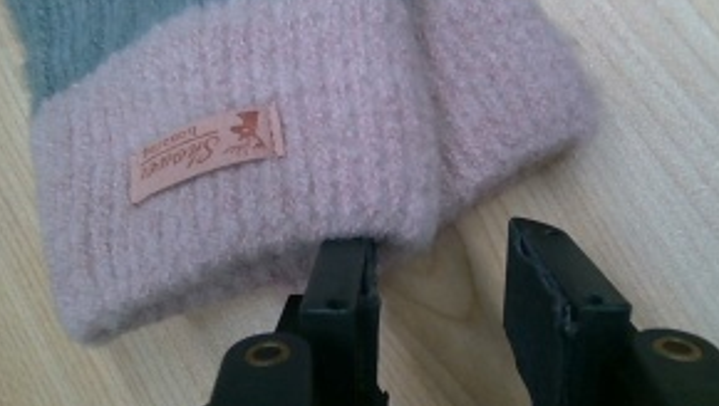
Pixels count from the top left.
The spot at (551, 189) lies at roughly 4.7 inches from the camera.
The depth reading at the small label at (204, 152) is 4.7 inches.
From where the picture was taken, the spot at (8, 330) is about 5.5 inches away.
